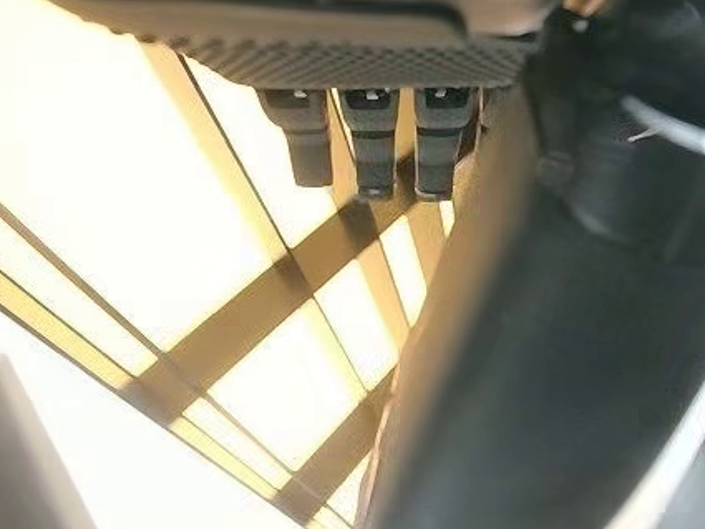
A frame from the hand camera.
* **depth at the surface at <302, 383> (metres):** 1.05
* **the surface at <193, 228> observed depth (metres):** 0.71
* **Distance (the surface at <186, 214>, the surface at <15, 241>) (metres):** 0.18
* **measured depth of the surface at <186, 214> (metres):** 0.70
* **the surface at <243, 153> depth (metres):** 0.71
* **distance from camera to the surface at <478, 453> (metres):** 0.07
